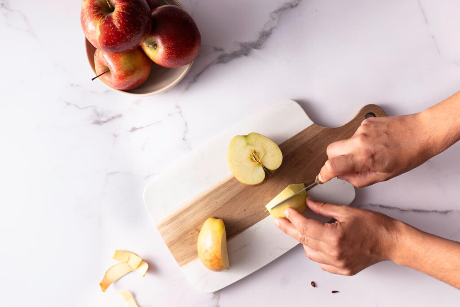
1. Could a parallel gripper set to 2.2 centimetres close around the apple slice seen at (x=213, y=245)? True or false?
False
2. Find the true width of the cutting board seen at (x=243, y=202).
About 17.7 centimetres
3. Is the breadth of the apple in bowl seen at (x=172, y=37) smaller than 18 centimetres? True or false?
True
